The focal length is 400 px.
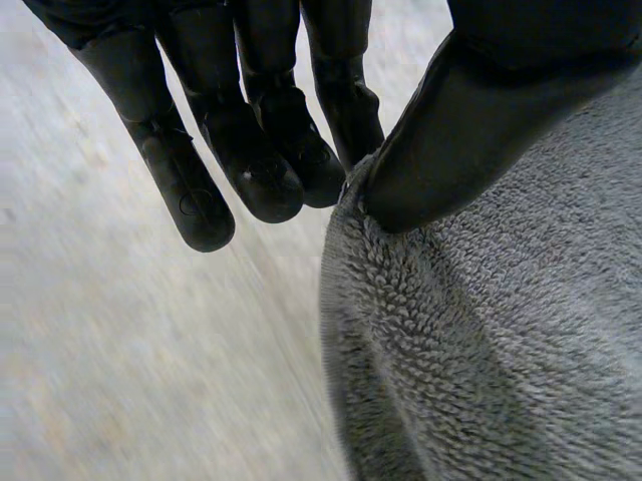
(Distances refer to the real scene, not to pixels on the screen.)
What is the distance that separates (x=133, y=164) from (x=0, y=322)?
0.276 meters

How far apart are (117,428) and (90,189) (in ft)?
1.105

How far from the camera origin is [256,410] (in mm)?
545

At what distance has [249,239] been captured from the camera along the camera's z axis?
2.068 feet

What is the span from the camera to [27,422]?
473 millimetres

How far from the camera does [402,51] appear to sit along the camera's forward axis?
0.742 m

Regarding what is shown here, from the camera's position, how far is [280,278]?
62.4cm

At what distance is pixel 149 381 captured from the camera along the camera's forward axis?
52.2cm

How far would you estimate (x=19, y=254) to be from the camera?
1.734ft

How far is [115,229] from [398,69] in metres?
0.561

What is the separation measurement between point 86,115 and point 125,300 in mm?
304

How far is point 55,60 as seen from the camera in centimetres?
62.4

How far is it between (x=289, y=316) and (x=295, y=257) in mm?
98

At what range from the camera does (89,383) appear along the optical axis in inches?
19.81

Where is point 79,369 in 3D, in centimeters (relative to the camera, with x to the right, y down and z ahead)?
(-31.4, 16.3, 50.6)

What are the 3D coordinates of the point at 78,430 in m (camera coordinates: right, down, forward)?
(-0.302, 0.232, 0.484)

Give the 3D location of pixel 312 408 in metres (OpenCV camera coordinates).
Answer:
(-0.014, 0.237, 0.565)

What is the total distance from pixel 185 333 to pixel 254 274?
0.132m
